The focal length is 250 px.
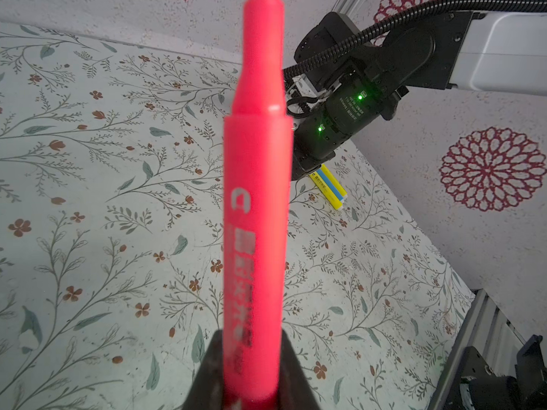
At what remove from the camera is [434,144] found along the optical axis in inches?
25.60

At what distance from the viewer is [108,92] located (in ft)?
1.183

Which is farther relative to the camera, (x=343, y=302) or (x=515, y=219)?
(x=515, y=219)

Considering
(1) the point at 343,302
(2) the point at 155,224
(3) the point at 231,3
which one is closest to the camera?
(2) the point at 155,224

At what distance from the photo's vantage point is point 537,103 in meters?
0.525

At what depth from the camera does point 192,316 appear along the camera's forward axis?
0.870 feet

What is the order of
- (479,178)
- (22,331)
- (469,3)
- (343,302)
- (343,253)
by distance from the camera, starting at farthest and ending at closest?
(479,178) > (343,253) > (343,302) > (469,3) > (22,331)

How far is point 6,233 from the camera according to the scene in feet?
0.699

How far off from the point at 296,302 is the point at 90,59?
470 mm

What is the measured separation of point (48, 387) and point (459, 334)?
610 mm

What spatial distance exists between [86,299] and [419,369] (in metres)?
0.450

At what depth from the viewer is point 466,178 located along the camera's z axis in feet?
2.036

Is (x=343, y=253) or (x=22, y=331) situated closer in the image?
(x=22, y=331)

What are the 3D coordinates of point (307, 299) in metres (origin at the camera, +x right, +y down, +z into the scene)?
(0.044, 0.121, 0.358)

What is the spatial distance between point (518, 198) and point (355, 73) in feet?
1.690

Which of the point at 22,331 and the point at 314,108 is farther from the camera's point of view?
the point at 314,108

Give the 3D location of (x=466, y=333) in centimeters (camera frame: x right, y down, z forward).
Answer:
(35.7, 22.3, 51.3)

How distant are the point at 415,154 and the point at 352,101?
474mm

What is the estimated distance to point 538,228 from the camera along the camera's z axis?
55.8cm

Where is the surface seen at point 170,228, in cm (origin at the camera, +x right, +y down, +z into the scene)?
(-12.8, 2.7, 30.3)

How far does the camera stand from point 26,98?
0.287 metres

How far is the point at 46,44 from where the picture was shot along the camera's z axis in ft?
1.131

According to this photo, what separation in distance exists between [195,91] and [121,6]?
0.622 ft
